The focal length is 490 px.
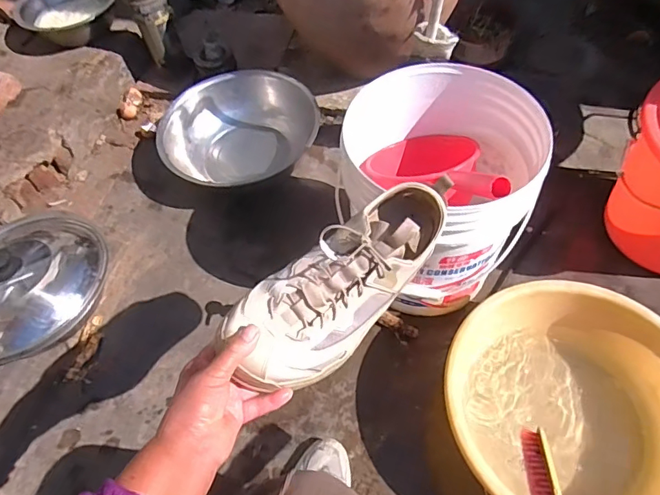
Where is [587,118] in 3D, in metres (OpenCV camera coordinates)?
(0.693, -0.346, 1.310)

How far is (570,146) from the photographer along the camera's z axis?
4.104 feet

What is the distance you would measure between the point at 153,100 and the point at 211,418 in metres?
1.285

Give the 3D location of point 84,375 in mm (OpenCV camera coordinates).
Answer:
(-494, 258, 981)

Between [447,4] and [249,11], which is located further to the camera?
[249,11]

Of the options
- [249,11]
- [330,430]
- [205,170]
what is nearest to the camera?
[330,430]

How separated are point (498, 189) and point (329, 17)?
2.214ft

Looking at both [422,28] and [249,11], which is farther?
[249,11]

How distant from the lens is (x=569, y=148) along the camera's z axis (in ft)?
4.100

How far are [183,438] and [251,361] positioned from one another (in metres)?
0.082

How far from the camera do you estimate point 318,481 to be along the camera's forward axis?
1.409 ft

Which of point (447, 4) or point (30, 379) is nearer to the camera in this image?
point (30, 379)

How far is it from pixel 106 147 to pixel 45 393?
70.6 centimetres

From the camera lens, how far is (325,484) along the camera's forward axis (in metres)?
0.425

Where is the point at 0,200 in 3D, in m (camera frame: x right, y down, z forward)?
(-0.776, -0.112, 1.150)

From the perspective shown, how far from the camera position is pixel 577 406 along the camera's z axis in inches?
34.51

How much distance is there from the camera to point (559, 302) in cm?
88.7

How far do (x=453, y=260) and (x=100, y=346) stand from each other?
734 millimetres

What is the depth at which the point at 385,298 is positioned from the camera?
19.31 inches

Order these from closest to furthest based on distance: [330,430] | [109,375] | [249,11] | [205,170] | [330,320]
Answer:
[330,320] < [330,430] < [109,375] < [205,170] < [249,11]

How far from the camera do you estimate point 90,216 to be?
121.5cm

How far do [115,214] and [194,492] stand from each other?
0.990 metres

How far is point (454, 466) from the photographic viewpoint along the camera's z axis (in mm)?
881
